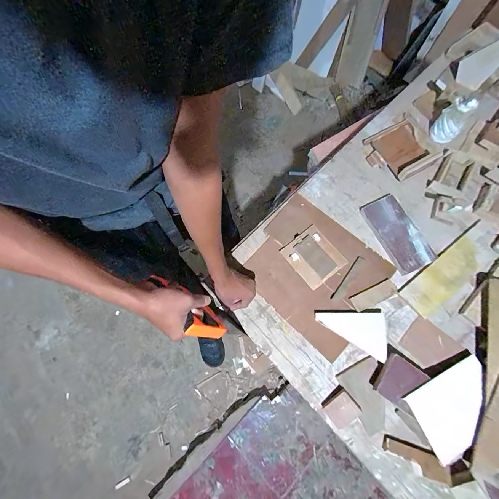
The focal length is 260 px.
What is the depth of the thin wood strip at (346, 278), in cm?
64.2
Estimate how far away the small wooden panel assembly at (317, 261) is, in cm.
65.2
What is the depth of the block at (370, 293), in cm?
62.1
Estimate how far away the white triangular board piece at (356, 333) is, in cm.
60.9
